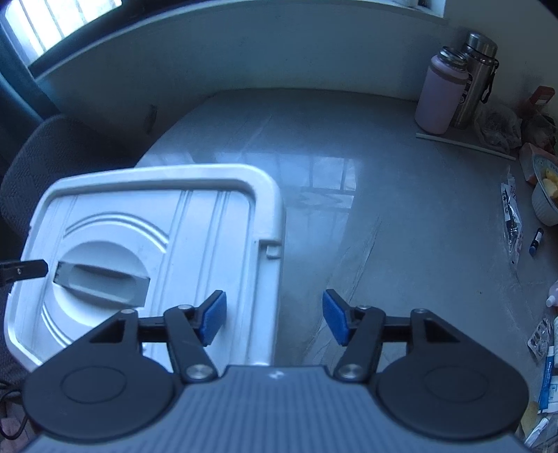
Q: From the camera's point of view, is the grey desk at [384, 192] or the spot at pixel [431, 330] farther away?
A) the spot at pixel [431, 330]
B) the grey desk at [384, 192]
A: B
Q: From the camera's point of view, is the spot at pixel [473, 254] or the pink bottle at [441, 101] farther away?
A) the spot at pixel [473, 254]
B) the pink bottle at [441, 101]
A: B
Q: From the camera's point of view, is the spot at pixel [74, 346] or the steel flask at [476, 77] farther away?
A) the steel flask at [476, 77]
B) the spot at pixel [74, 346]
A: A
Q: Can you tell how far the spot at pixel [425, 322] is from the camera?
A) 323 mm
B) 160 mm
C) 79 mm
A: C
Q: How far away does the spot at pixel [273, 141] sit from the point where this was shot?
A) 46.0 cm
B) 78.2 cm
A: A
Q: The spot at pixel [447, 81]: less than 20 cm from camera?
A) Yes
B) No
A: B
